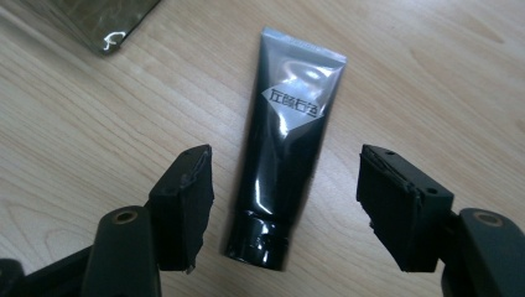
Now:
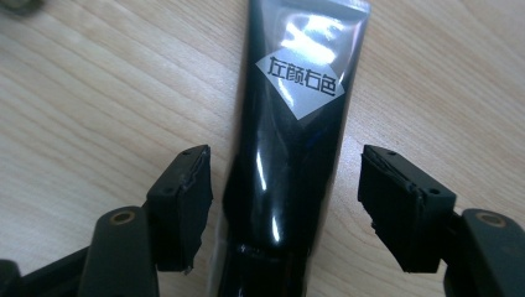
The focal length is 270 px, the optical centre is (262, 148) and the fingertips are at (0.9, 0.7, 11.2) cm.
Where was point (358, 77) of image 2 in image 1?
[336, 107]
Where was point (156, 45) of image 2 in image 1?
[192, 78]
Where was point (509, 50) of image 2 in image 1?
[451, 94]
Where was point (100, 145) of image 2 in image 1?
[147, 145]
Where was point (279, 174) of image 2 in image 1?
[271, 175]
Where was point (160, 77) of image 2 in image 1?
[194, 99]
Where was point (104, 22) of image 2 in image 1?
[158, 61]
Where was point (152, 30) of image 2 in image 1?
[191, 67]
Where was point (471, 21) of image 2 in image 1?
[422, 72]
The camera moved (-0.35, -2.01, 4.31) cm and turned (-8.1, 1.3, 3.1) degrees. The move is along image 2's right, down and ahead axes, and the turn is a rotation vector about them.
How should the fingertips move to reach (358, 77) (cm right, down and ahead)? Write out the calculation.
Match in image 1: (336, 107)
Lens distortion: small
With the camera's turn undone = (336, 107) rotated by (8.1, -1.3, -3.1) degrees = (328, 63)
Shift in x = 328 - 358 = -30 px
Pixels from centre = 328 - 262 = 66 px
Depth = (focal length * move right - pixels from centre * move ahead) / shift = (270 * (-0.35) - 66 * 4.31) / (-30) = (-94.5 - 284.46) / (-30) = -378.96 / (-30) = 12.6 cm
Right of the camera = (x - centre x) * depth / focal length = (358 - 262) * 12.6 / 270 = 4.5 cm
Down from the camera = (y - centre y) * depth / focal length = (77 - 148) * 12.6 / 270 = -3.3 cm
From the fingertips = (right, down, depth) - fingertips = (4.5, -3.3, 12.6) - (0.9, 0.7, 11.2) = (3.6, -4.0, 1.4) cm
Between the fingers? no
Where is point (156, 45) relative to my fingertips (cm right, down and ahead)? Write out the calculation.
Match in image 1: (192, 78)
Lens distortion: small
With the camera's turn undone = (192, 78) rotated by (8.1, -1.3, -3.1) degrees = (177, 39)
Shift in x = 177 - 156 = 21 px
Pixels from centre = 177 - 262 = -85 px
Depth = (focal length * move right - pixels from centre * move ahead) / shift = (270 * (-0.35) - (-85) * 4.31) / 21 = (-94.5 - (-366.35)) / 21 = 271.85 / 21 = 12.9 cm
Right of the camera = (x - centre x) * depth / focal length = (156 - 262) * 12.9 / 270 = -5.1 cm
Down from the camera = (y - centre y) * depth / focal length = (45 - 148) * 12.9 / 270 = -4.9 cm
From the fingertips = (right, down, depth) - fingertips = (-5.1, -4.9, 12.9) - (0.9, 0.7, 11.2) = (-6.0, -5.6, 1.7) cm
Between the fingers? no
